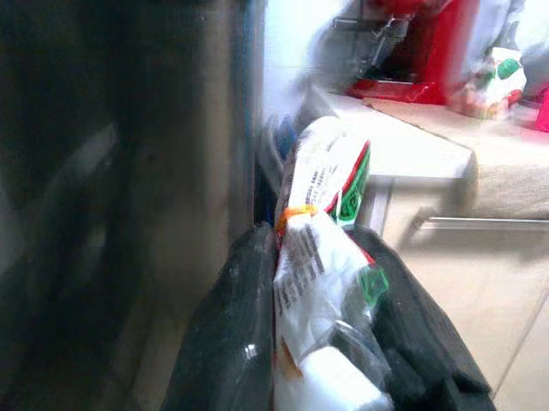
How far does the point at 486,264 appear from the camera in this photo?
0.521m

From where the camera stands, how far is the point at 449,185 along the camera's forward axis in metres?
0.453

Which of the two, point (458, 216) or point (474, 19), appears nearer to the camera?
point (458, 216)

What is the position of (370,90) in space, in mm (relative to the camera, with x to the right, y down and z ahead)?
(206, -261, 772)

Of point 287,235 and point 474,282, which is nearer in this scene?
point 287,235

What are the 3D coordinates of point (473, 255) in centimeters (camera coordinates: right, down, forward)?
(28.8, 7.0, 51.2)

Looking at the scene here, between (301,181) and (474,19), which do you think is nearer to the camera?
(301,181)

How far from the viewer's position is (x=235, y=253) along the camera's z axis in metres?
0.078

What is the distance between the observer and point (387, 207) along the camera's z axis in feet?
1.530

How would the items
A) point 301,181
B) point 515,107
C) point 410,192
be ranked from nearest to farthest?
point 301,181 < point 410,192 < point 515,107

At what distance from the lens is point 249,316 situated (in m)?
0.062

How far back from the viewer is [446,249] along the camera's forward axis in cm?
50.4

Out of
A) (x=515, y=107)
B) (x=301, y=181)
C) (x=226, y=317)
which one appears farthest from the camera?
(x=515, y=107)

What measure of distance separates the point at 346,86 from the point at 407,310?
0.844 metres

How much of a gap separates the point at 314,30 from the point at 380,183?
58.6 centimetres

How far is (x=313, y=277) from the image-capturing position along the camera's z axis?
2.60 inches

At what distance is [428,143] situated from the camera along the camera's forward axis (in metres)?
0.439

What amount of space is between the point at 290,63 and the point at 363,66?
20.9 cm

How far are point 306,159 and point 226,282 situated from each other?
0.048 metres

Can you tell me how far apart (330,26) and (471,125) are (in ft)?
1.571

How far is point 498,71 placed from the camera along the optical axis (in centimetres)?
59.5

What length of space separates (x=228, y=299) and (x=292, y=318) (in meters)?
0.012

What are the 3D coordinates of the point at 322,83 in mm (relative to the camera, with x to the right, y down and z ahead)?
(119, -328, 918)
